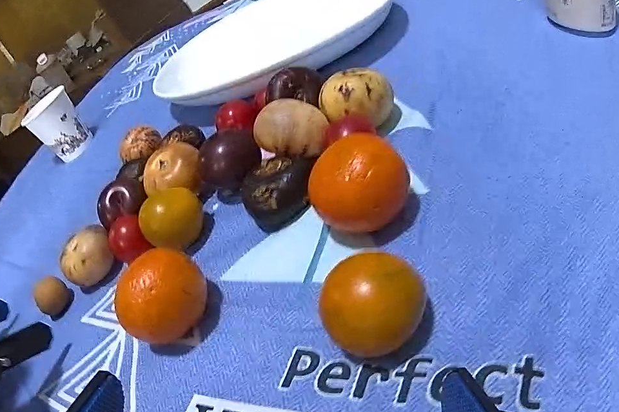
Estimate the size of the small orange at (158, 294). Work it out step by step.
Real size ≈ 4.1 cm
Endpoints: (130, 264), (189, 328)
Size in pixels = √((189 - 130)² + (328 - 264)²) = 87 px
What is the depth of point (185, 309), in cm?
17.4
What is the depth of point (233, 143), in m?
0.224
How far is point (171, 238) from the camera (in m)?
0.219
